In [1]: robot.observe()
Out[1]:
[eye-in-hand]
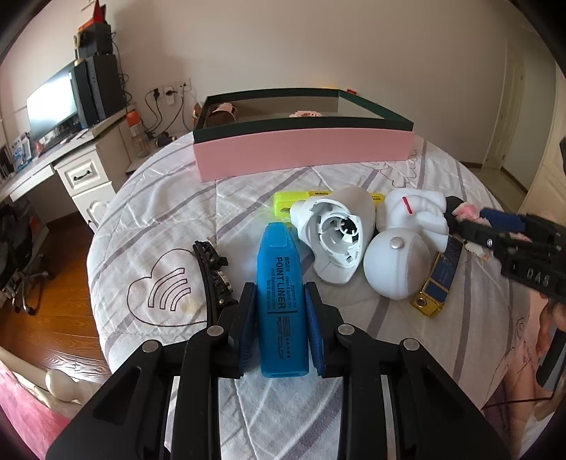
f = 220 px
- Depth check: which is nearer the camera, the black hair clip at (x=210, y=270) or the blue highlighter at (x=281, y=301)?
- The blue highlighter
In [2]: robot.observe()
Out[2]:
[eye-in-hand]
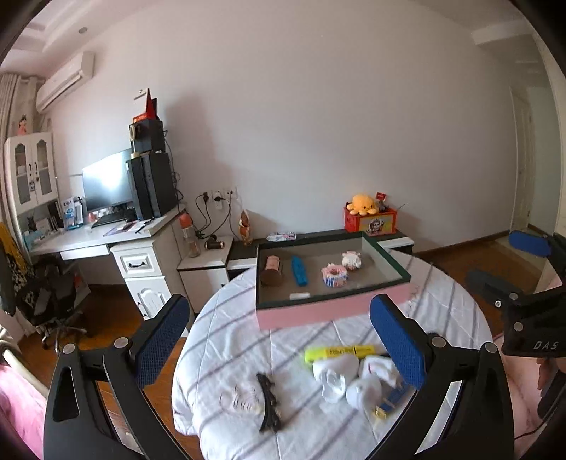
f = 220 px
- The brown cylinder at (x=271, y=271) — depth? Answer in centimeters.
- 43.4 centimeters
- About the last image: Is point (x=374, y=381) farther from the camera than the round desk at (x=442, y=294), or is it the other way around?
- The round desk at (x=442, y=294)
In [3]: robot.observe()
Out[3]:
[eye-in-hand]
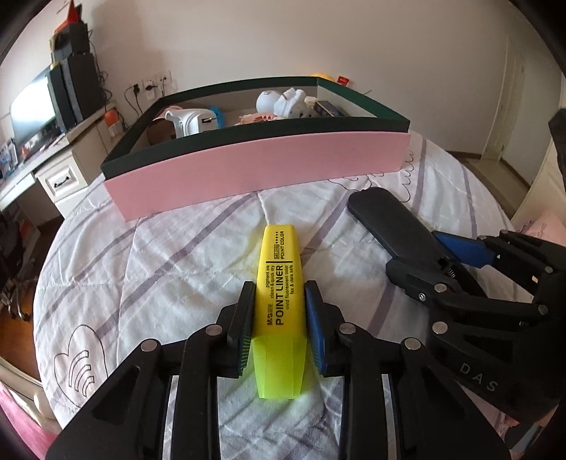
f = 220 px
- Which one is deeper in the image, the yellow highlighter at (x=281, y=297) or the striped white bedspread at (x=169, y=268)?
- The striped white bedspread
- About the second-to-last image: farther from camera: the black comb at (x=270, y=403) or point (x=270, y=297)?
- Point (x=270, y=297)
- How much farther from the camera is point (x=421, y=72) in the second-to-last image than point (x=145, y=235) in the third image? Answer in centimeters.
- 96.4 centimeters
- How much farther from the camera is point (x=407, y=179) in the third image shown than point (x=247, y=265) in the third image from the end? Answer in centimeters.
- 4.4 centimeters
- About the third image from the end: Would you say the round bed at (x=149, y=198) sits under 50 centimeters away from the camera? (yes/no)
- Yes
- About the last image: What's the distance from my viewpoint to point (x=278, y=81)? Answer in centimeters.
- 29.8 centimeters
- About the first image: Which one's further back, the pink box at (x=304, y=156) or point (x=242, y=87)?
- Point (x=242, y=87)
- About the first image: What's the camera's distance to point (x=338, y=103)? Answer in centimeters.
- 39.3 centimeters
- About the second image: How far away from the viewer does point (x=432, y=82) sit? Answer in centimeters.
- 113.7 centimeters
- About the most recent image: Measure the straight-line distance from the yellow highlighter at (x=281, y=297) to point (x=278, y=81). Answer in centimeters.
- 34.1 centimeters
